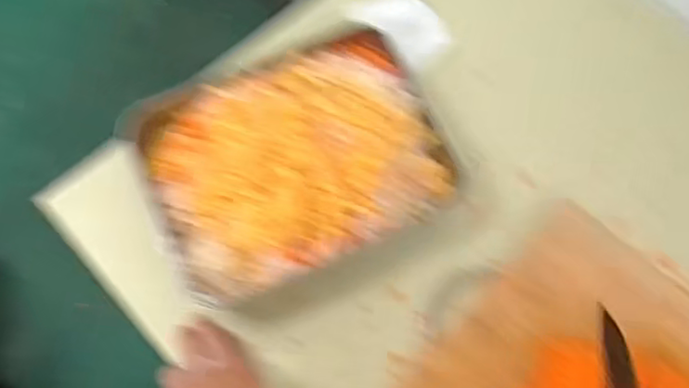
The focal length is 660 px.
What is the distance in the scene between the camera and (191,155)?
0.581 meters

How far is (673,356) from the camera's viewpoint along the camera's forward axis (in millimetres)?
533

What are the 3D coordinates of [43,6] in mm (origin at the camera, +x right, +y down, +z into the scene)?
(-671, -417, 1470)

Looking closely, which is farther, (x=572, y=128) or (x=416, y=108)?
(x=572, y=128)

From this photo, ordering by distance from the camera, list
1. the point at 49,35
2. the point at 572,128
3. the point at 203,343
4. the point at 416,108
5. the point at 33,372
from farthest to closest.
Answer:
the point at 49,35
the point at 33,372
the point at 572,128
the point at 416,108
the point at 203,343

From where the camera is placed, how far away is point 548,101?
0.692m

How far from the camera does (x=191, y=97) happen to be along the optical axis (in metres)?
0.592

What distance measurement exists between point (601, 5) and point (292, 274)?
41.2 cm

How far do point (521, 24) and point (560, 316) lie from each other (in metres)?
0.301

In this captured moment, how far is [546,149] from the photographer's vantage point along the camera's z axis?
2.256ft

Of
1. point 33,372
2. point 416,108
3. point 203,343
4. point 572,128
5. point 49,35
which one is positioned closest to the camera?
point 203,343

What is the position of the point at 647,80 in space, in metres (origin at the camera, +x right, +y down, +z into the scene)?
(0.305, -0.115, 0.664)

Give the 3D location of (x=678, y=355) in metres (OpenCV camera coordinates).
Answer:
(0.270, 0.130, 0.534)

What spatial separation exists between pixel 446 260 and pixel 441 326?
0.058 meters

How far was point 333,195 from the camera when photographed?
0.564 metres

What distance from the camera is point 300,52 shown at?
608 mm

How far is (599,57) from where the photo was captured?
67.4 centimetres

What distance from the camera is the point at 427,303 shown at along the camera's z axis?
56.5cm

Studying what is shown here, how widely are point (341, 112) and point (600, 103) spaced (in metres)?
0.283

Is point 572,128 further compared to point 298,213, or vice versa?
point 572,128

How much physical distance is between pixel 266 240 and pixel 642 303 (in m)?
0.315

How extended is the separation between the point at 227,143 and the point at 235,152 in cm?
1.3

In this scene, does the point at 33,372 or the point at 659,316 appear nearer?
the point at 659,316
